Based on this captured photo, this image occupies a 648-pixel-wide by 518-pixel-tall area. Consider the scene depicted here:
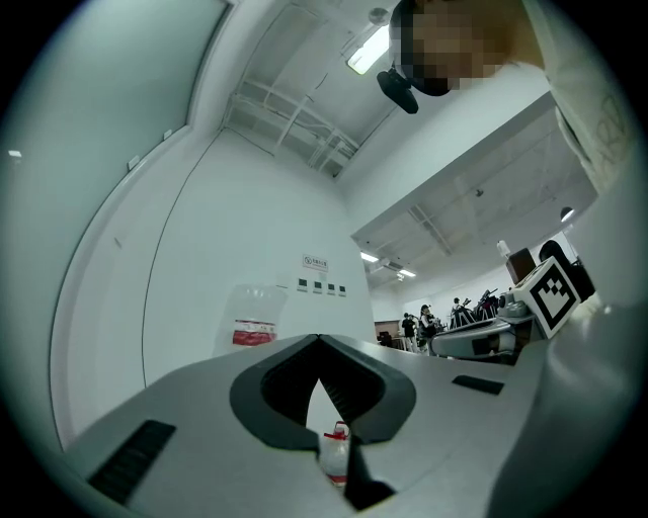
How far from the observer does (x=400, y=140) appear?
4.952ft

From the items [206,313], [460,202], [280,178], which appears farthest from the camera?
[460,202]

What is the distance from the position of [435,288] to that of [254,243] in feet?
21.642

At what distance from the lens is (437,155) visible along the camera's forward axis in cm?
107.2

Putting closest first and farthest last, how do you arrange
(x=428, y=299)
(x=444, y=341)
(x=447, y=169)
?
(x=444, y=341) → (x=447, y=169) → (x=428, y=299)

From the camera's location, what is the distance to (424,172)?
118.0cm

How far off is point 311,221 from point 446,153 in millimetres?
1456

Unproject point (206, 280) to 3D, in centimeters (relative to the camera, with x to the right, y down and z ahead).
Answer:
(-65.3, 12.1, 72.3)

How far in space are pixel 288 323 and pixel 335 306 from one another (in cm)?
45.1

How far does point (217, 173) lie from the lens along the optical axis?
40.20 inches

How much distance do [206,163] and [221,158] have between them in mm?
176

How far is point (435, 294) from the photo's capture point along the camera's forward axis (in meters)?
5.277

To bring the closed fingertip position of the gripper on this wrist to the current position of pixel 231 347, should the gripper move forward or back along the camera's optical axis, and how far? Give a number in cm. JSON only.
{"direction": "forward", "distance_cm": 40.2}

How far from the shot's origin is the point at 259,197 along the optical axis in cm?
120.9

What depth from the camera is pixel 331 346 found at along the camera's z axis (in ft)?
0.295

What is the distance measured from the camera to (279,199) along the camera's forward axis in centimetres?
135.3

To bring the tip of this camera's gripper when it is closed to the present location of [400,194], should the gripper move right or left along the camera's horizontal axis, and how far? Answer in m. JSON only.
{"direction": "right", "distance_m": 0.763}

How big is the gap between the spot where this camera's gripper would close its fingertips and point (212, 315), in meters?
0.857

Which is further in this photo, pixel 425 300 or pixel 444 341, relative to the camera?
pixel 425 300

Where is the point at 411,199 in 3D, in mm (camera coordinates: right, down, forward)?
(889, -602, 1371)

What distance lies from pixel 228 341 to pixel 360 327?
3.650ft

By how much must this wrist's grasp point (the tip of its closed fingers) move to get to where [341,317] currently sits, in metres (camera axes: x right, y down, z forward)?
(0.142, 0.435, 1.117)

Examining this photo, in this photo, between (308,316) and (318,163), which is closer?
(308,316)

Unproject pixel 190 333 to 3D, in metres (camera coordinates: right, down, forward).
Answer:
(-0.655, 0.368, 0.568)

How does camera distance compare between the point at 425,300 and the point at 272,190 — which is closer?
the point at 272,190

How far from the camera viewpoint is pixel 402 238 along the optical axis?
4.158 metres

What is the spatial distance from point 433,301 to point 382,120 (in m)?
6.293
